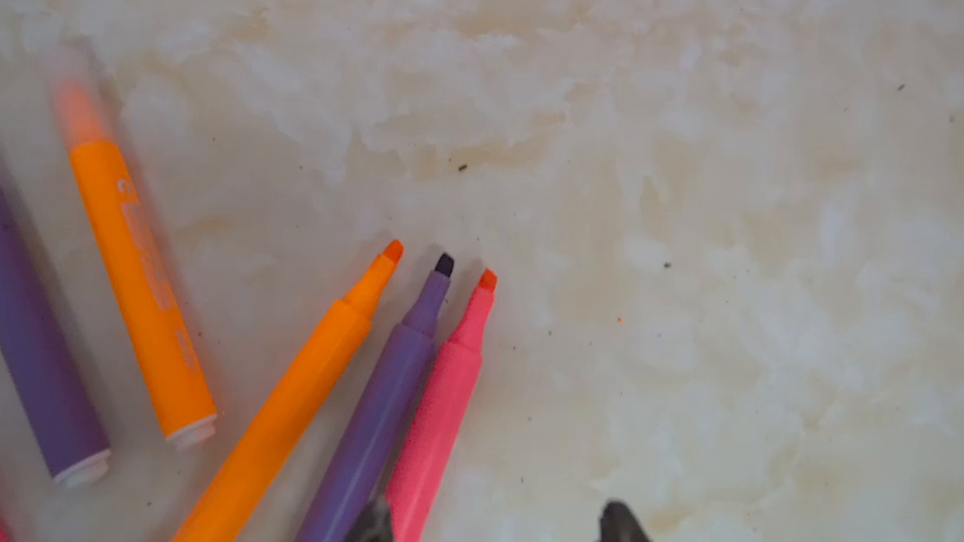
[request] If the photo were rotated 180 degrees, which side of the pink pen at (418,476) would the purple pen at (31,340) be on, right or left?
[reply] right
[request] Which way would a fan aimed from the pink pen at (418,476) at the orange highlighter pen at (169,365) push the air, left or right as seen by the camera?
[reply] left
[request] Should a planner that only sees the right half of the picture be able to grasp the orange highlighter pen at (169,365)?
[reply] no
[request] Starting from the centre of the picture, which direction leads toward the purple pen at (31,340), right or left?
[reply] left
